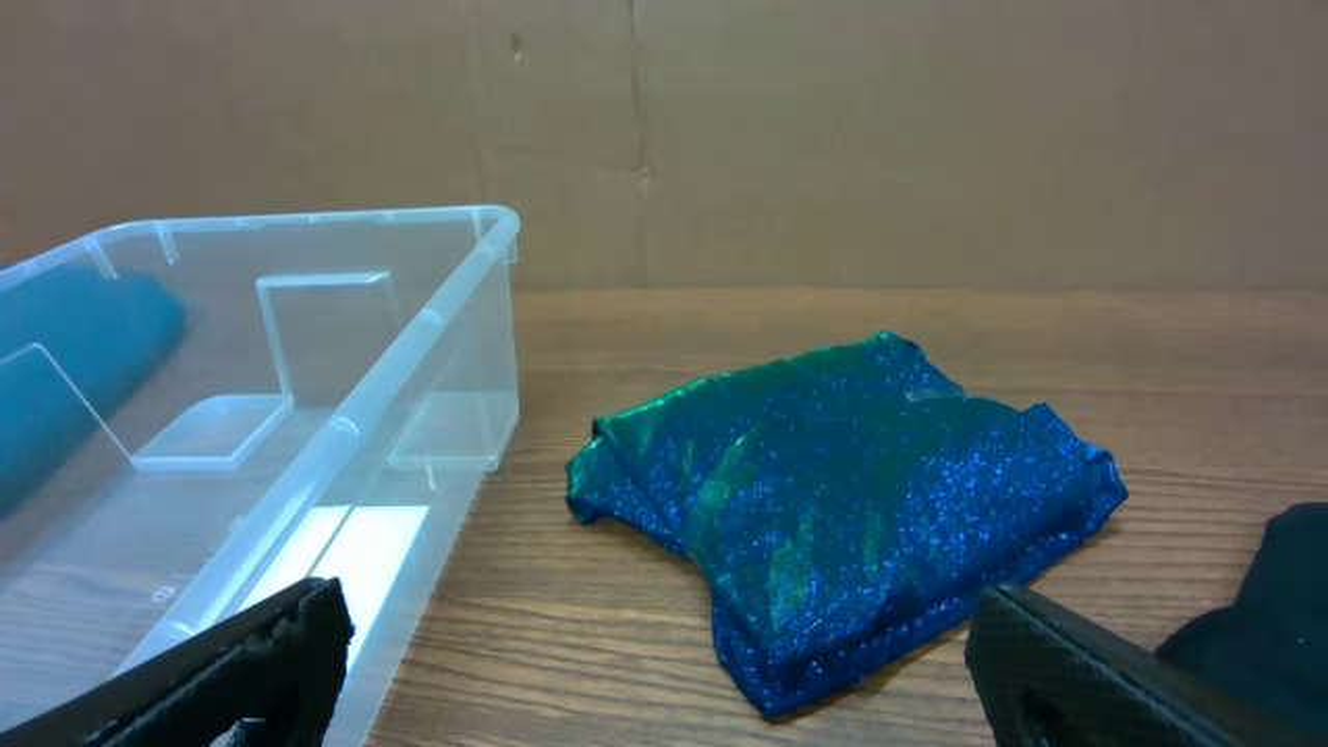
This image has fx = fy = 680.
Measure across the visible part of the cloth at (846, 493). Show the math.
Physical size ≈ 16.6 cm
Opposite edges: (772, 363), (929, 639)
Apparent size = √((929 - 772)² + (639 - 363)²) = 318 px
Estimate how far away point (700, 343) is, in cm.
53.8
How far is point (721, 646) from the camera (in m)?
0.283
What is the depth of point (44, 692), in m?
0.291
